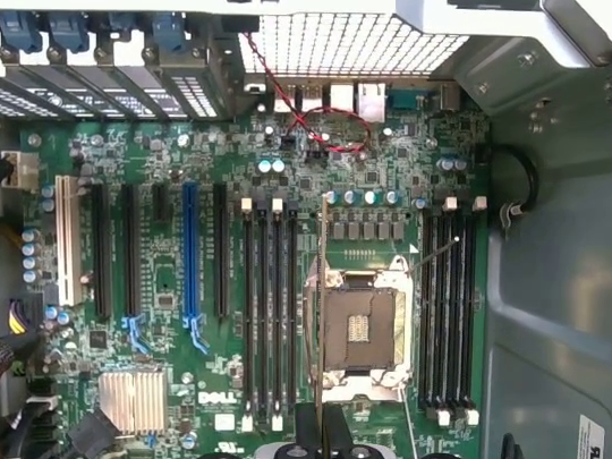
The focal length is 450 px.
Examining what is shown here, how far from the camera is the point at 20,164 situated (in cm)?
27.6

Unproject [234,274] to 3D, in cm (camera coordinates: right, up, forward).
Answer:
(-5.0, -3.2, 31.0)

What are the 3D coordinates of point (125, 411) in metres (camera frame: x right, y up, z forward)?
(-0.126, -0.128, 0.299)

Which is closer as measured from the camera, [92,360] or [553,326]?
[553,326]

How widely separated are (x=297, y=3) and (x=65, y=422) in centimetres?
30.9

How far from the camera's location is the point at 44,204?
0.958ft

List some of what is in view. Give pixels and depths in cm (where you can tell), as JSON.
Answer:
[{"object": "socket", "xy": [360, 325], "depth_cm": 31.6}, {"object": "ram", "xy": [322, 313]}]

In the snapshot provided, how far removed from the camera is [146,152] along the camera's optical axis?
0.996ft

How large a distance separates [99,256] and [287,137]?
15.0cm

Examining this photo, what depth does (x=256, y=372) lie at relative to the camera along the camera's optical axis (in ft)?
1.020

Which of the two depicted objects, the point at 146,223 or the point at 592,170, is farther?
the point at 146,223

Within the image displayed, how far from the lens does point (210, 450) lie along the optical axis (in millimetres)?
311

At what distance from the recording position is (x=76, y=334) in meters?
0.302

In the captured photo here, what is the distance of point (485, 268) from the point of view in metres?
0.322

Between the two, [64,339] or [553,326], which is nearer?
[553,326]

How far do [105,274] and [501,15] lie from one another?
10.64 inches

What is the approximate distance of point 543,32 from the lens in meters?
0.180

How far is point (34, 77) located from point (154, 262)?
0.449 ft
